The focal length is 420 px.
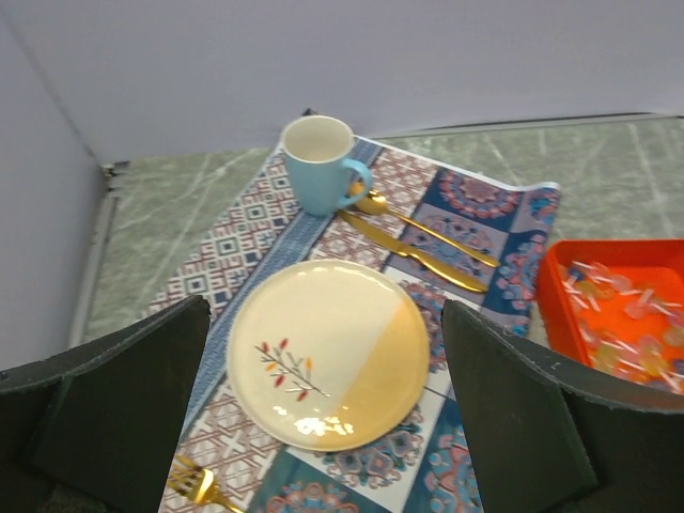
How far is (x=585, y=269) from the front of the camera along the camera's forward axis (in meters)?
0.49

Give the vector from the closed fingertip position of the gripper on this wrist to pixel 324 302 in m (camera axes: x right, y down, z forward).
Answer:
(-0.012, 0.031, 0.317)

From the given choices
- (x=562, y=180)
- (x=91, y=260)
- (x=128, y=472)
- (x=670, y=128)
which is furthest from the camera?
(x=670, y=128)

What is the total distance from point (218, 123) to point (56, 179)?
0.707 ft

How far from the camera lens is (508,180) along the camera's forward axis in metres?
0.59

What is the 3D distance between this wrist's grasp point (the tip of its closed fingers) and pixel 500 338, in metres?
0.06

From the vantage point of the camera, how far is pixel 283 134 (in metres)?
0.48

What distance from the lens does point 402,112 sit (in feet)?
2.05

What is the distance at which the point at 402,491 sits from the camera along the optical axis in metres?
0.37

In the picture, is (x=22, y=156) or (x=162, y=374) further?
(x=22, y=156)

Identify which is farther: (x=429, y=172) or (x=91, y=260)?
(x=429, y=172)

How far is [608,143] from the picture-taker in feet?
2.07

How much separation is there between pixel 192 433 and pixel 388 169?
411 mm

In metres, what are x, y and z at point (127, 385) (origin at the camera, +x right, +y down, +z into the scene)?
(-0.048, 0.028, 0.093)

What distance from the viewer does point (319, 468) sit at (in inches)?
14.96

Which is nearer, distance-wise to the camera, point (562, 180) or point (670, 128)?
point (562, 180)

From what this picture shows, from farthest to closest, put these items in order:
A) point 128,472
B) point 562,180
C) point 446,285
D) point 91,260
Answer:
point 562,180 > point 91,260 > point 446,285 > point 128,472

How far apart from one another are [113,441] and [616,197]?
65.5 centimetres

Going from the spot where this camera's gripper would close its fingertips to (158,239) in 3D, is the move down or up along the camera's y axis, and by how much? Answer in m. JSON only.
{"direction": "up", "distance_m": 0.042}

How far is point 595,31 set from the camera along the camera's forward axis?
0.56 m

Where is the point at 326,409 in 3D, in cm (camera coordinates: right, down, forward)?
(-1.4, 14.5, 40.2)

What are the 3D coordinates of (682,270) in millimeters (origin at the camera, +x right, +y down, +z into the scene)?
(403, 14, 488)

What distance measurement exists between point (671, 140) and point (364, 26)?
1.658 feet

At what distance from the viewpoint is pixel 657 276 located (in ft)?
1.62

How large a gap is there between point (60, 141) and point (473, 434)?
1.945 feet

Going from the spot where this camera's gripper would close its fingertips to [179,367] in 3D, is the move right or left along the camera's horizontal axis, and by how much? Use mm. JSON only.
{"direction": "left", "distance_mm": 42}

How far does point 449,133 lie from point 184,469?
56.1 cm
